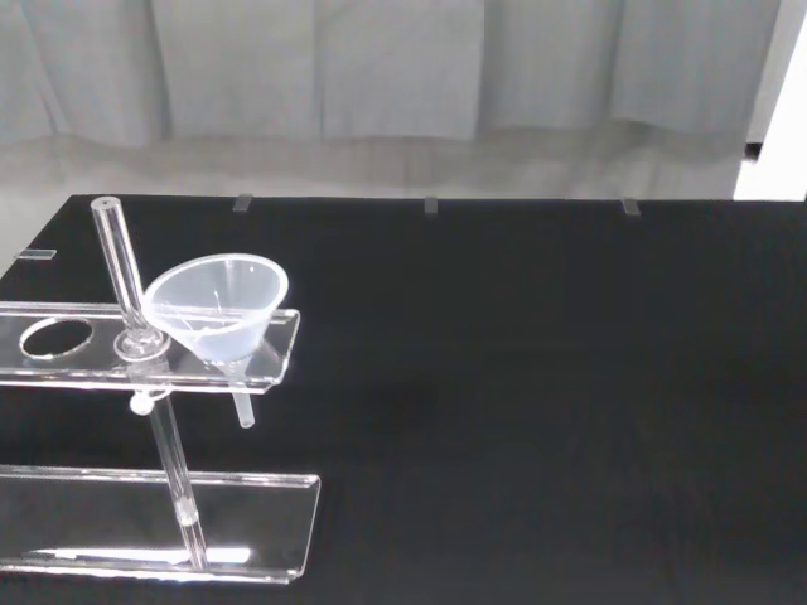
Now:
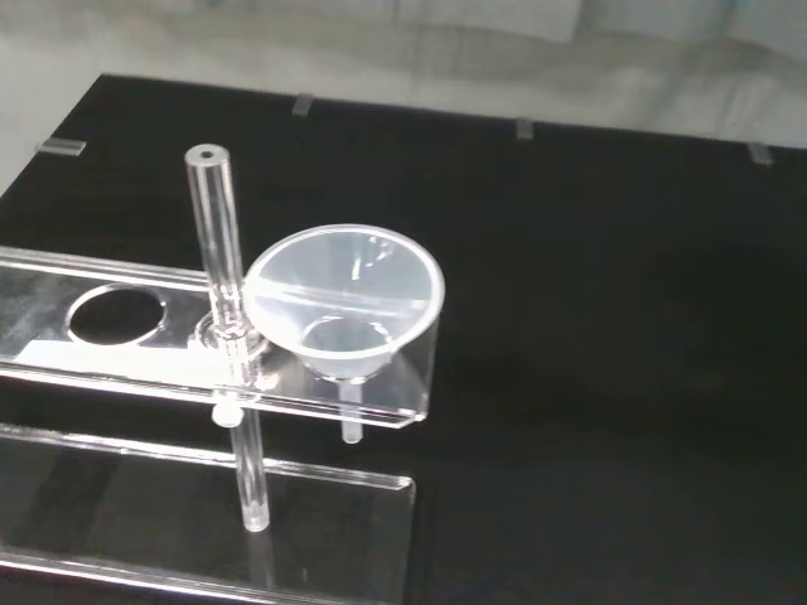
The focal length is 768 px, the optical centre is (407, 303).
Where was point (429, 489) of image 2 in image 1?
[335, 486]
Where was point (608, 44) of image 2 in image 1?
[509, 138]
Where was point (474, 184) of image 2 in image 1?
[386, 254]
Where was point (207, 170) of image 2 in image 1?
[106, 212]
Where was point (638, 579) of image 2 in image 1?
[506, 536]
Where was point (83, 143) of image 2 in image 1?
[54, 250]
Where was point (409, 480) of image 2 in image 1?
[316, 478]
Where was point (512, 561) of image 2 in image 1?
[402, 531]
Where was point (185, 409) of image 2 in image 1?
[134, 443]
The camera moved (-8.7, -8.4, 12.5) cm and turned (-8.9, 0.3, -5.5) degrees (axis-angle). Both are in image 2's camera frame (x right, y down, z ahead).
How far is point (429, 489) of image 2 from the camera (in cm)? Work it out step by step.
In image 1: (335, 486)
Lens distortion: small
Without the rotation = (335, 486) rotated by (8.9, -0.3, 5.5) degrees = (322, 356)
Disparity in y = 356 - 489 = -133 px
Pixels from centre = 356 - 303 = 53 px
Depth = (focal length * move down - pixels from centre * move ahead) / disparity = (768 * (-8.4) - 53 * 12.5) / (-133) = (-6451.2 - 662.5) / (-133) = -7113.7 / (-133) = 53.5 cm
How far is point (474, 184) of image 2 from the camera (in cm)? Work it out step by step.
In image 1: (386, 254)
Lens distortion: small
Without the rotation = (386, 254) rotated by (8.9, -0.3, 5.5) degrees = (392, 130)
Disparity in x = 392 - 474 = -82 px
Pixels from centre = 392 - 407 = -15 px
Depth = (focal length * move right - pixels from centre * move ahead) / disparity = (768 * (-8.7) - (-15) * 12.5) / (-82) = (-6681.6 - (-187.5)) / (-82) = -6494.1 / (-82) = 79.2 cm
